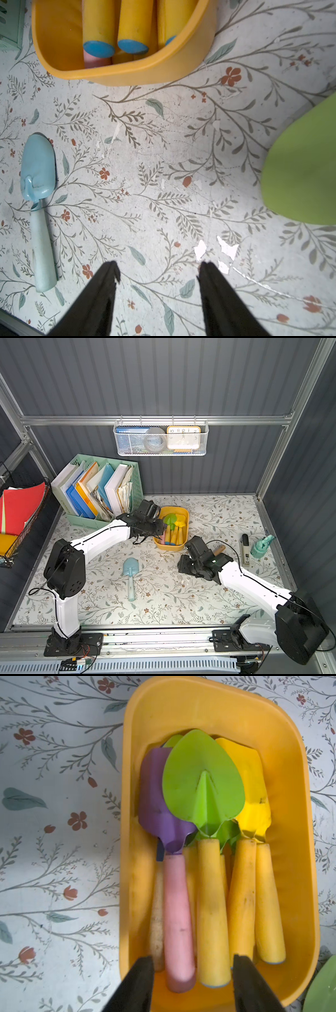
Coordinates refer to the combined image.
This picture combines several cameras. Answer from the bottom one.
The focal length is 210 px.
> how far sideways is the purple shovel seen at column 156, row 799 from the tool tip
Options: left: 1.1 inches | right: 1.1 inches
left: 1.1 inches
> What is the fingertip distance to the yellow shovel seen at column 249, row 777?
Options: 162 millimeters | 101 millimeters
162 millimeters
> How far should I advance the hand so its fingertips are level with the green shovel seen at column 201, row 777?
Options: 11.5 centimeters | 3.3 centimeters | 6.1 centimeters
11.5 centimeters
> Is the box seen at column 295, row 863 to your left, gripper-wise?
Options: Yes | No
No
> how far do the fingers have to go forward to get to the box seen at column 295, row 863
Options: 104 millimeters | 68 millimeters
104 millimeters
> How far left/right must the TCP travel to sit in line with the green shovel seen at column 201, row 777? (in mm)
Right: 10 millimeters.
